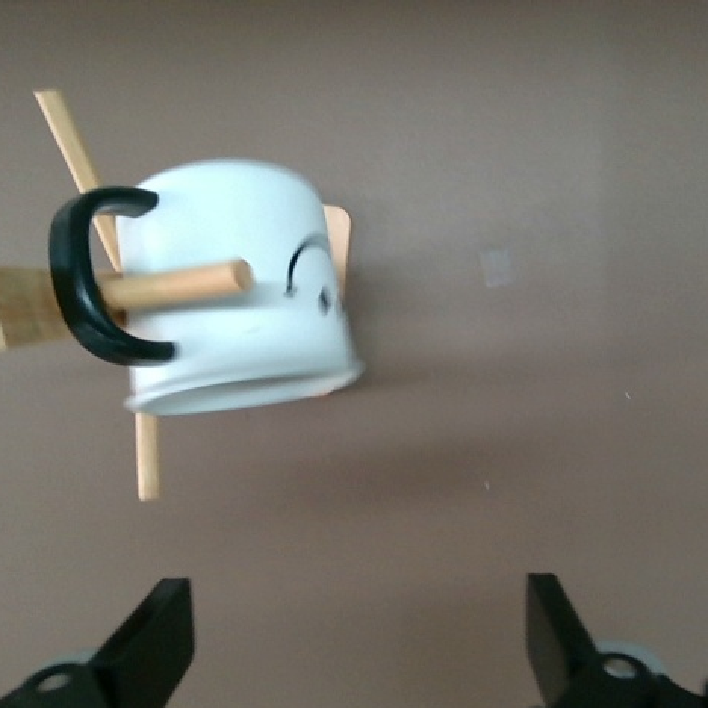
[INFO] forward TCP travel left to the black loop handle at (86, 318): 0.02 metres
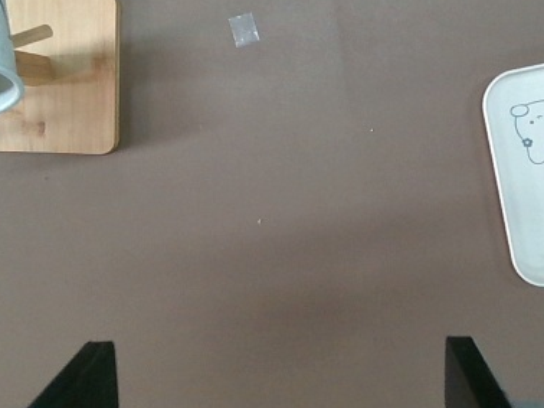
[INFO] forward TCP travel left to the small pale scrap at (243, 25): 0.40 metres
